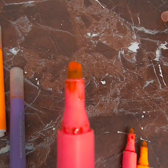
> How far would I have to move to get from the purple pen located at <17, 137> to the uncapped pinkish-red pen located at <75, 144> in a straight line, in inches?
About 5.1 inches.
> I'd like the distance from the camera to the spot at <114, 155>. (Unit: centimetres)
About 19.7 centimetres.
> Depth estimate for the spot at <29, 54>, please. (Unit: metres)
About 0.218 metres.
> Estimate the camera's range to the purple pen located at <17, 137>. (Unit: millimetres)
About 168 millimetres.
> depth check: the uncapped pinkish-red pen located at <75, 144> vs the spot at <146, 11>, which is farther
The spot at <146, 11>.
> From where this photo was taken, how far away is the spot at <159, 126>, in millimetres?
About 222 millimetres.
